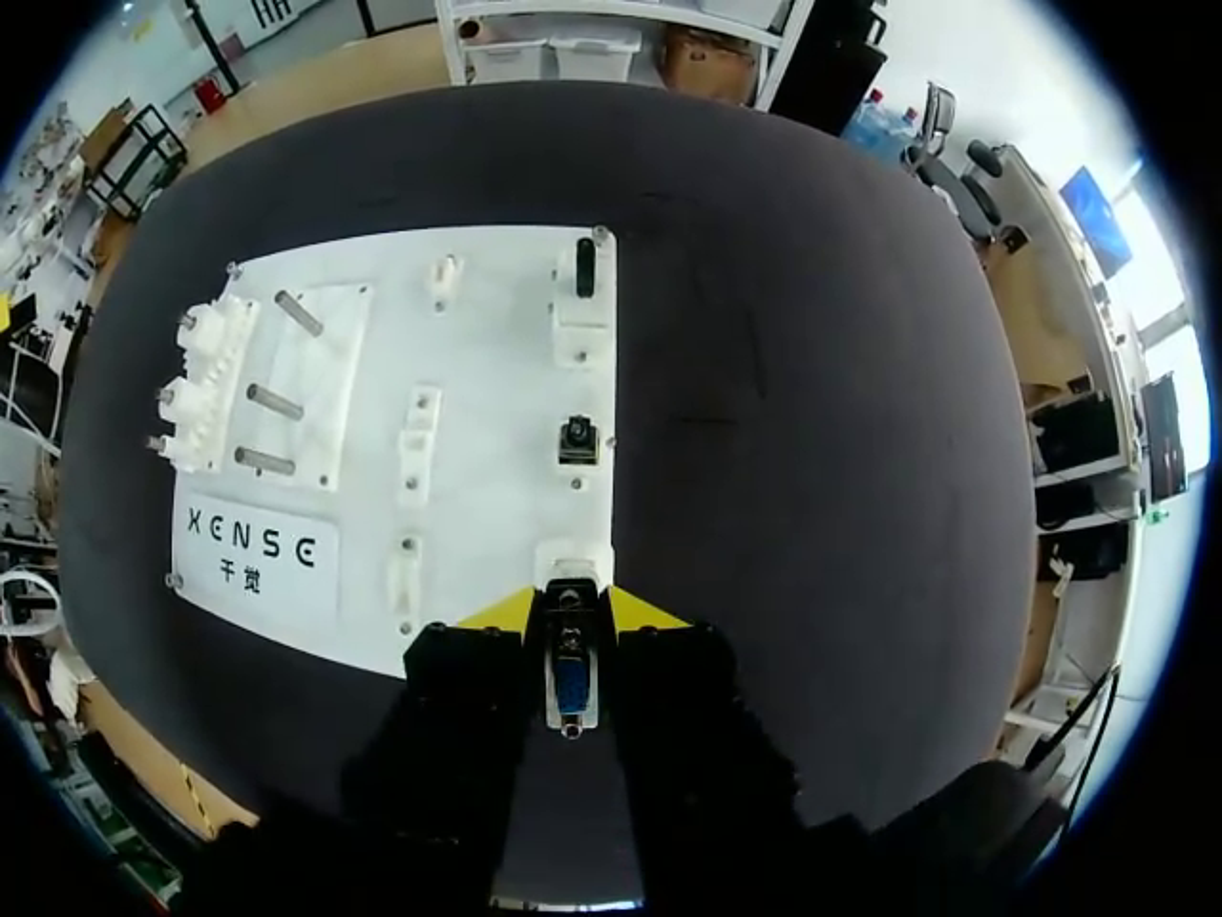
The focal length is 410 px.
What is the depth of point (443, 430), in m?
0.188
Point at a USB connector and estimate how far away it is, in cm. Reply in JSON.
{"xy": [569, 673], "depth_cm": 9.8}
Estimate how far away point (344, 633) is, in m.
0.164
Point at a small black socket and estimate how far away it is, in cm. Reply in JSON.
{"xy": [577, 440], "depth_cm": 16.8}
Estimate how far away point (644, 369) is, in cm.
20.8
